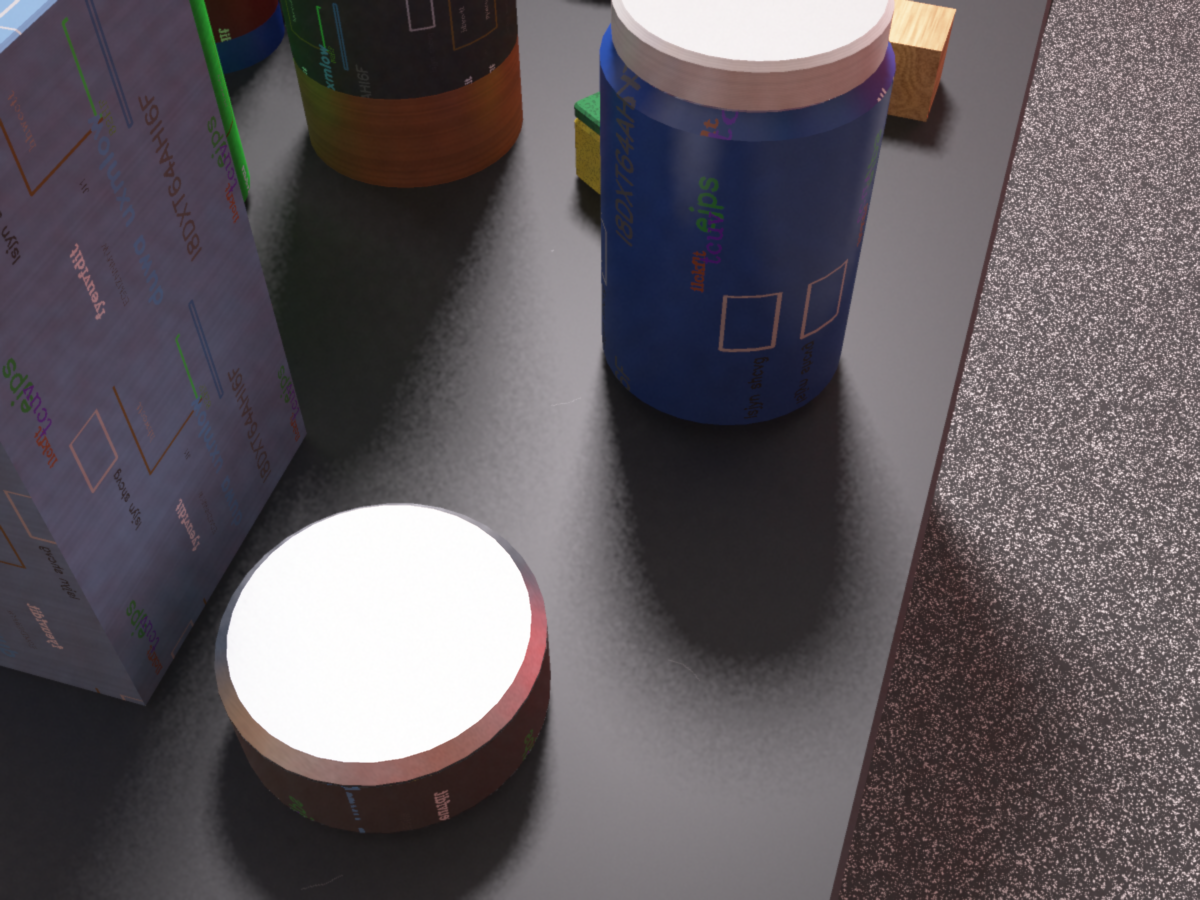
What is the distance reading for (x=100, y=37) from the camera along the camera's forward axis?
27.1 cm

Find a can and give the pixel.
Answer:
(386, 667)

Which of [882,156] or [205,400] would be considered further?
[882,156]

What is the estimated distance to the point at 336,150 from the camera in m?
0.50

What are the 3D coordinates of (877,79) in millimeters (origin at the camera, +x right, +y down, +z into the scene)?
(74, -98, 340)

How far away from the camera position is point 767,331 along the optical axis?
1.245 ft

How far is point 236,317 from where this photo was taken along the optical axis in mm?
354

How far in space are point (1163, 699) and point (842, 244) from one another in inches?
43.10

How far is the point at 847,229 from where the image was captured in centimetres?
36.6

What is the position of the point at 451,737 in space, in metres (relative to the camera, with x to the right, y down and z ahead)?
(-0.035, 0.069, 0.306)

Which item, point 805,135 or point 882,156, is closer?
point 805,135

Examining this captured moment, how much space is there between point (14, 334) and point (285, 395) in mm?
132

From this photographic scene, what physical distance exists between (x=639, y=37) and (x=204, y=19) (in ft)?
0.61

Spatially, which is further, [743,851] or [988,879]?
[988,879]

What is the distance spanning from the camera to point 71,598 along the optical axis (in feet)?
1.03

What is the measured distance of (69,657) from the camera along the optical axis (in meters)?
0.34

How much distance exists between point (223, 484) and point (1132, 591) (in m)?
1.23

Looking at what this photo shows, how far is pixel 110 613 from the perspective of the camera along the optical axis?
1.060ft
